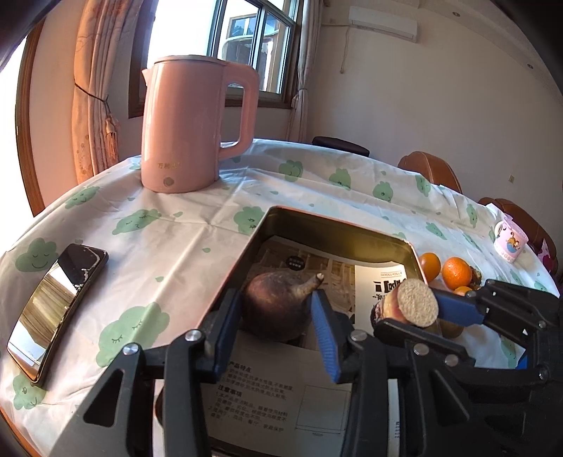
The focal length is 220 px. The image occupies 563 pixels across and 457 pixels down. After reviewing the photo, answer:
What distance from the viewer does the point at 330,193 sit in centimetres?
35.5

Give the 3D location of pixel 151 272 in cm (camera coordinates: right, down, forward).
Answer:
(-11.3, 3.0, 17.2)

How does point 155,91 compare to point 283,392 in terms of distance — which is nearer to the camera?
point 283,392

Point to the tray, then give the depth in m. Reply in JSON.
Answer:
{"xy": [337, 225], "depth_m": 0.201}

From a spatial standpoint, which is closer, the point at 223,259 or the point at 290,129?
the point at 223,259

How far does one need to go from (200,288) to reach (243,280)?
0.04 m

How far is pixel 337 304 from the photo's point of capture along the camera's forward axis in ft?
0.57

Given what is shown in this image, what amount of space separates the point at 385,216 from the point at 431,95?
247.5cm

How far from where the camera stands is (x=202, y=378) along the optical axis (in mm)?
64

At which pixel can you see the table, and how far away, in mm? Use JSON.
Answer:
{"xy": [183, 232], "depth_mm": 226}

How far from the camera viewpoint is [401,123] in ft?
6.04

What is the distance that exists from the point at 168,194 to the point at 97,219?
117mm

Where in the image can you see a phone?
[56,309]

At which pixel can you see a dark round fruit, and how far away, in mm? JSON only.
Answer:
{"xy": [276, 308], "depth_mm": 114}

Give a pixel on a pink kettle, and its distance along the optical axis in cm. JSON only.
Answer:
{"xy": [191, 127], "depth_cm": 26.4}

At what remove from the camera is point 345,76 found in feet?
5.99

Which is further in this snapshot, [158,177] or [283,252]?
[158,177]

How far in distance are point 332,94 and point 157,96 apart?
2.46m

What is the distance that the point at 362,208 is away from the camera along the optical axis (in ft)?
1.09

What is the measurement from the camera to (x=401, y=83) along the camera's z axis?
158.4cm

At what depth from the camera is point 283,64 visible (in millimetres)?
1667

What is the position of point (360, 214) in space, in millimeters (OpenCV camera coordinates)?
(128, -39, 306)
